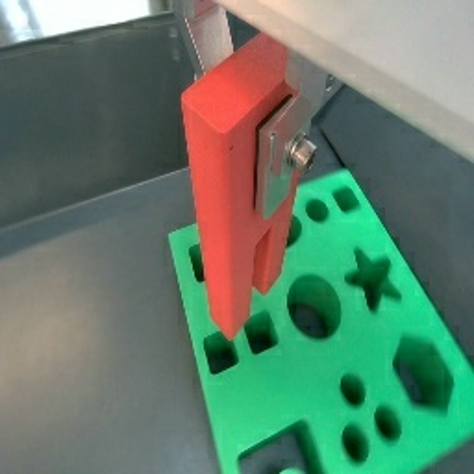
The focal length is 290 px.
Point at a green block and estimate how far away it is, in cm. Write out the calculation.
Position in the image: (349, 354)
Edges: (196, 364), (434, 308)
Apparent size = √((434 − 196)² + (364 − 308)²) = 244 px
Actual size ≈ 23.4 cm
Depth = focal length × actual size ÷ apparent size = 290 × 23.4 ÷ 244 = 27.8 cm
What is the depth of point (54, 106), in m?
0.327
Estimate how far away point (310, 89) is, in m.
0.110
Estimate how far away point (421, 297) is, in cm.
28.7
